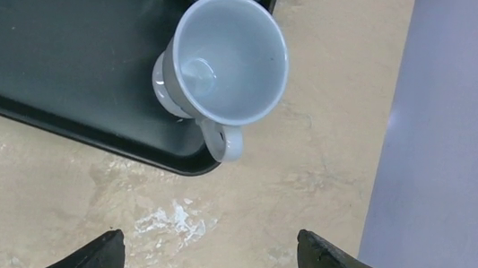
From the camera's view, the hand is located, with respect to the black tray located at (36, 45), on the right.
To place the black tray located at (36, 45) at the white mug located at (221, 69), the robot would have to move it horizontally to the right in the image.
